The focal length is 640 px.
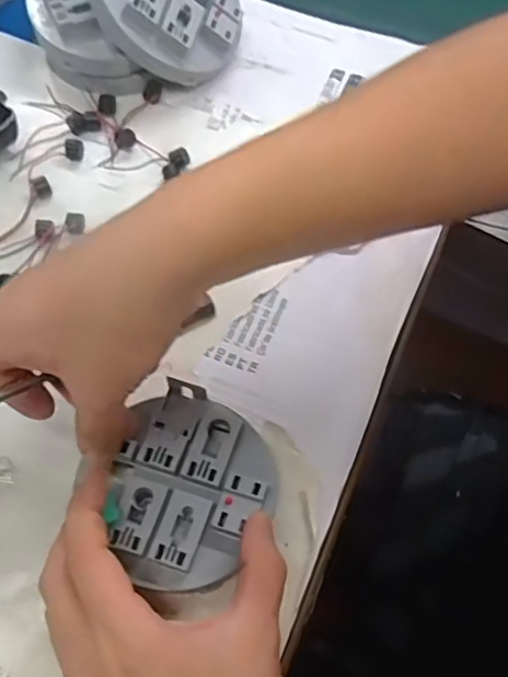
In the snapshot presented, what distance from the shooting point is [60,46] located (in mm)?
449

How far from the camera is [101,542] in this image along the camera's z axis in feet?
0.891

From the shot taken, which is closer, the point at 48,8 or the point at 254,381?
the point at 254,381

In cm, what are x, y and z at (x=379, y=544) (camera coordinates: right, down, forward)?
(9.5, 15.8, 46.2)

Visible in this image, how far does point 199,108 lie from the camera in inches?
18.22

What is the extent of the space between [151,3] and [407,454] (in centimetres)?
35.6

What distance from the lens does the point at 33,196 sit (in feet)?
1.387

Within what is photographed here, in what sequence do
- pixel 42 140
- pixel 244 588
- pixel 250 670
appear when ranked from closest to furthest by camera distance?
pixel 250 670
pixel 244 588
pixel 42 140

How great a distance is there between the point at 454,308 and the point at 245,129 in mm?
614

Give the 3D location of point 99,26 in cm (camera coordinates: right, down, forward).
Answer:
(-9.7, -19.2, 44.4)

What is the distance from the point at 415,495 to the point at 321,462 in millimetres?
163

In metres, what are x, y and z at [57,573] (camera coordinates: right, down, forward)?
(-0.086, 0.105, 0.273)

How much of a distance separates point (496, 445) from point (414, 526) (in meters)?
0.094

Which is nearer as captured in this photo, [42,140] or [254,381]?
[254,381]

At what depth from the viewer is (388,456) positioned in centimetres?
50.1

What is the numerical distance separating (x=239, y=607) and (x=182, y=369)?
14.9 centimetres

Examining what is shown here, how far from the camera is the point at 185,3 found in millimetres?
448

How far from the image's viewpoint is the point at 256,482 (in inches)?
12.61

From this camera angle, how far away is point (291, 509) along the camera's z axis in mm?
333

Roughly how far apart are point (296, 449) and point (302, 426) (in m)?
0.015

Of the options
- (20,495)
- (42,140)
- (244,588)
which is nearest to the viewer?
(244,588)

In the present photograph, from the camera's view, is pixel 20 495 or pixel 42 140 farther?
pixel 42 140

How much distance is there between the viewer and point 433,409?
0.542 m
